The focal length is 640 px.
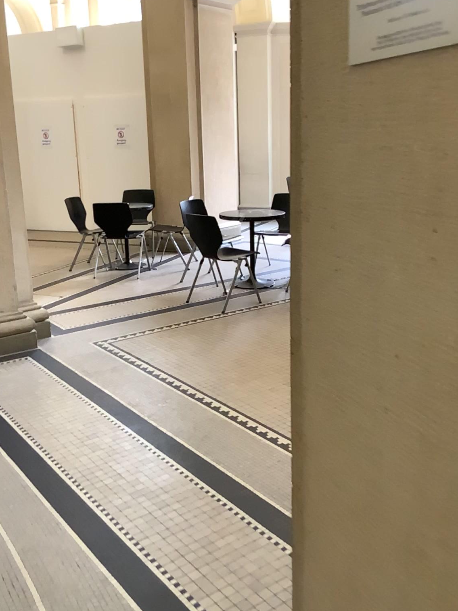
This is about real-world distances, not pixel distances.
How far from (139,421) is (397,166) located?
2.83m

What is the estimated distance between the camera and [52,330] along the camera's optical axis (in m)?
4.96

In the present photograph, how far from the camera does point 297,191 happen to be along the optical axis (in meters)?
1.12

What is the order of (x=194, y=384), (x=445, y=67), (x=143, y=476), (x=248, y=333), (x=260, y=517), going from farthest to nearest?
(x=248, y=333)
(x=194, y=384)
(x=143, y=476)
(x=260, y=517)
(x=445, y=67)

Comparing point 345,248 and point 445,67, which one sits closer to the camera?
point 445,67

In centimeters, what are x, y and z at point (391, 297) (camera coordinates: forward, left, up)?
(83, -21, 1)

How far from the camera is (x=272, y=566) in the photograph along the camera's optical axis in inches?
88.9

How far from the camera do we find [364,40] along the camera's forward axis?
801 mm

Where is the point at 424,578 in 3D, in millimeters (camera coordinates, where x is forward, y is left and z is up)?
(841, -250, -348)

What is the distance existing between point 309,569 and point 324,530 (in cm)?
15

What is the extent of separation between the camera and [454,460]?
0.75m

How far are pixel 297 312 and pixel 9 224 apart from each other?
3.77 m

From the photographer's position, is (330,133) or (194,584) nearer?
(330,133)

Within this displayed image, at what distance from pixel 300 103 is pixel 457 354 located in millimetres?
566

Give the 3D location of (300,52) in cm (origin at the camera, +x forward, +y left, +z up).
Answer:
(107, -12, 43)

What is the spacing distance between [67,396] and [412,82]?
10.9ft

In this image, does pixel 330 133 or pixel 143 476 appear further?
pixel 143 476

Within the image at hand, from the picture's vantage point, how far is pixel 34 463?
297 centimetres

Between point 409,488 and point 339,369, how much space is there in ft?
0.66

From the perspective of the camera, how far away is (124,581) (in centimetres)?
219

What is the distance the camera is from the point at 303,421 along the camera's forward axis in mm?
1153

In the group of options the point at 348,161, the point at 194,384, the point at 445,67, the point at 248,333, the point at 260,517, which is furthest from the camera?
the point at 248,333

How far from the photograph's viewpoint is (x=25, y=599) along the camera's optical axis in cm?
212
